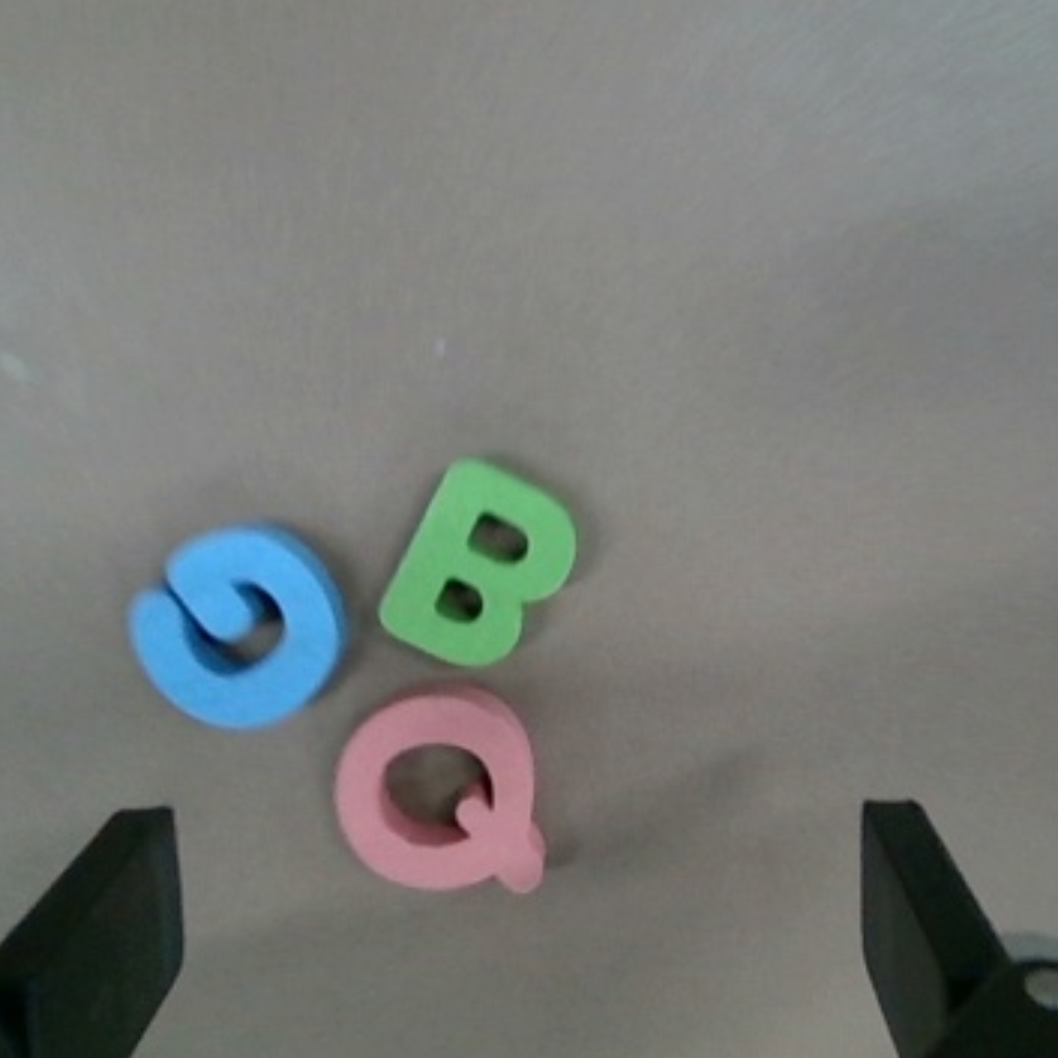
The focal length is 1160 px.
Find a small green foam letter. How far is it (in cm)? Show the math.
Pixel: (493, 549)
Endpoints: (442, 657), (525, 484)
Span in the image = sqrt((525 - 442)**2 + (657 - 484)**2) = 192 px
True span ~ 3.1 cm
Distance from the camera = focal length * true span / span in the image = 1160 * 3.1 / 192 = 18.7 cm
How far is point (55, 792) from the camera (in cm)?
19.5
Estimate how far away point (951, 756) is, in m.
0.20
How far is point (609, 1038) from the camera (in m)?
0.20
